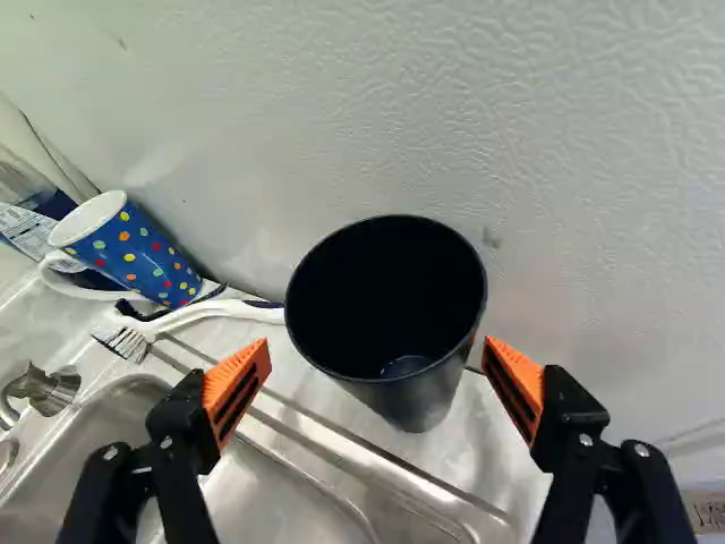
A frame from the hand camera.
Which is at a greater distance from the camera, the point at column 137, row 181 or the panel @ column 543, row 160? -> The point at column 137, row 181, by depth.
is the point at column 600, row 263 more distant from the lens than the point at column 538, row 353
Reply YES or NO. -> NO
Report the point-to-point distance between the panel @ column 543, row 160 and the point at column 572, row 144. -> I get 0.4in.
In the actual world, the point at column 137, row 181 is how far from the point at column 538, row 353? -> It comes to 15.5in.
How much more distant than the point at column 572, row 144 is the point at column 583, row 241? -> Around 0.9in, I think.
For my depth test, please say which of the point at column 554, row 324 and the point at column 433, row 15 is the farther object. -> The more distant is the point at column 554, row 324.
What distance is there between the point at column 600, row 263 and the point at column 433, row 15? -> They're about 4.4in apart.
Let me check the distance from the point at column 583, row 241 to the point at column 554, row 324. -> Roughly 2.5in in a straight line.
